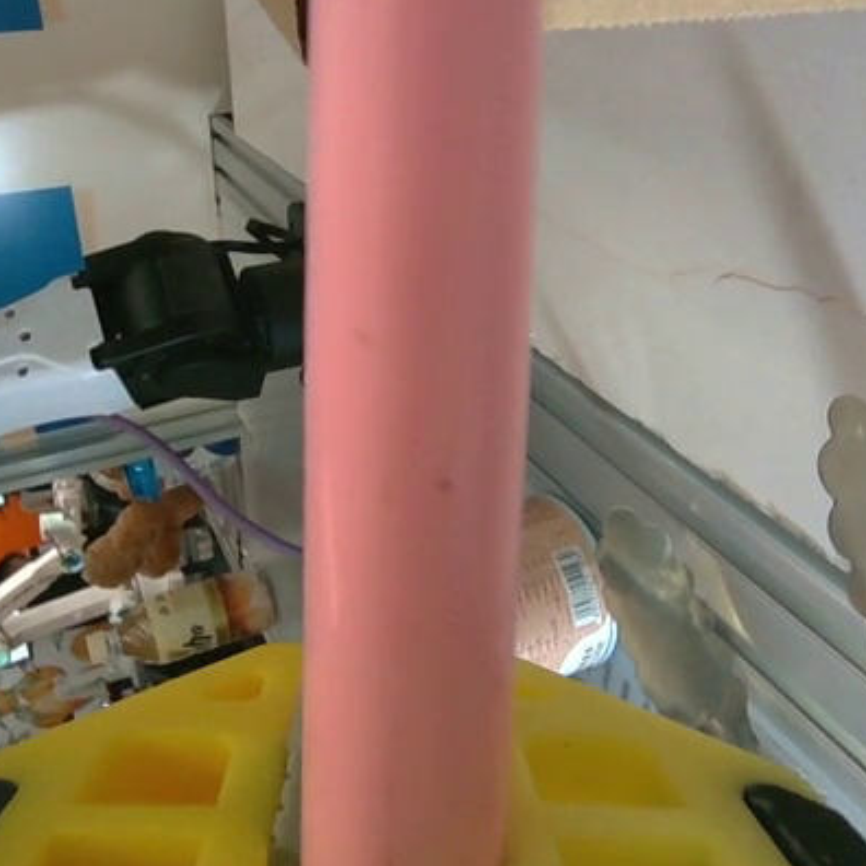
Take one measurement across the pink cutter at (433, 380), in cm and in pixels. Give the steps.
Real size ≈ 1.3 cm
Opposite edges: (304, 376), (529, 384)
Apparent size = sqrt((529 - 304)^2 + (384 - 376)^2) = 225 px
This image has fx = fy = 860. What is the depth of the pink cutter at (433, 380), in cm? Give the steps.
Depth = focal length * real size / apparent size = 860 * 1.3 / 225 = 5.0 cm
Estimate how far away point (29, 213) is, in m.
0.71
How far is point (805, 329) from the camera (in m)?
0.23
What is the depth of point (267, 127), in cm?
61.1
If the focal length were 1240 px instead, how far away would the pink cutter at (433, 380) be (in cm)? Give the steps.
Depth = focal length * real size / apparent size = 1240 * 1.3 / 225 = 7.2 cm
